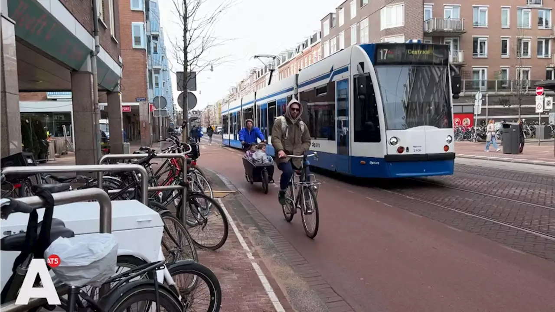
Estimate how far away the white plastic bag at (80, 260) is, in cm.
191.0
